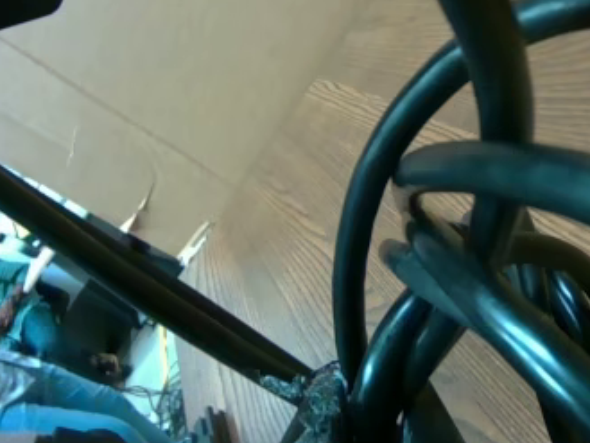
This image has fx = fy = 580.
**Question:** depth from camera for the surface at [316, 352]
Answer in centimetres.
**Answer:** It's about 52.6 cm away.

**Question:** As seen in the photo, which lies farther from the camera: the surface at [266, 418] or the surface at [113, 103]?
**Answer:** The surface at [113, 103] is more distant.

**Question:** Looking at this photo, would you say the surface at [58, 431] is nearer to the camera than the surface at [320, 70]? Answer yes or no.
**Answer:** yes

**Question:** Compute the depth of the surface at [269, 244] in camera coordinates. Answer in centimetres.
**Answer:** 73.7 cm or so.

